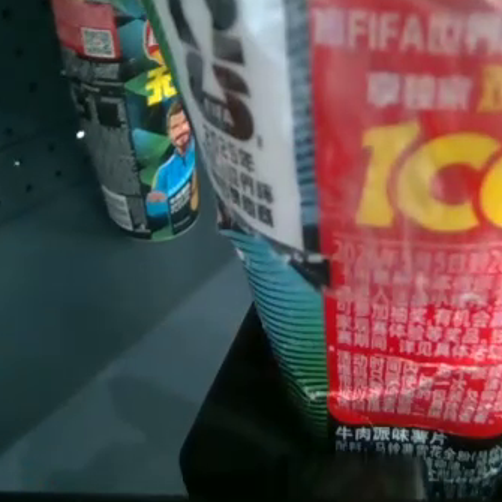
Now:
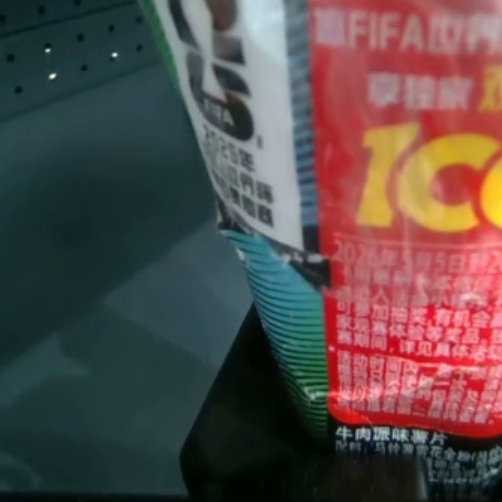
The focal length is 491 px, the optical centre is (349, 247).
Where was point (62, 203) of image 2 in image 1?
[70, 281]
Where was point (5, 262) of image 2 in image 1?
[21, 341]
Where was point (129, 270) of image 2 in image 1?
[130, 337]
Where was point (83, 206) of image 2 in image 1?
[88, 282]
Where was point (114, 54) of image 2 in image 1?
hidden
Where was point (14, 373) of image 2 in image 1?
[28, 442]
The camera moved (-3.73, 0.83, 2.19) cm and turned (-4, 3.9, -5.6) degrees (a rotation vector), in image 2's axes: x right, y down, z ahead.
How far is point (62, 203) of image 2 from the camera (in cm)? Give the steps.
Same point in image 1: (70, 281)
Lens distortion: small
With the camera's turn undone = (70, 281) rotated by (4, -3.9, 5.6) degrees = (24, 217)
Parallax in x = 24 - 62 = -38 px
Pixels from centre = 24 - 349 = -325 px
Depth = (focal length * move right - pixels from centre * move ahead) / parallax = (491 * (-3.73) - (-325) * 2.19) / (-38) = (-1831.43 - (-711.75)) / (-38) = -1119.68 / (-38) = 29.5 cm
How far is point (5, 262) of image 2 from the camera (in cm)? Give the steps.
Same point in image 1: (21, 341)
Lens distortion: small
With the camera's turn undone = (21, 341) rotated by (4, -3.9, 5.6) degrees = (-33, 274)
Parallax in x = -33 - 5 = -38 px
Pixels from centre = -33 - 349 = -382 px
Depth = (focal length * move right - pixels from centre * move ahead) / parallax = (491 * (-3.73) - (-382) * 2.19) / (-38) = (-1831.43 - (-836.58)) / (-38) = -994.85 / (-38) = 26.2 cm
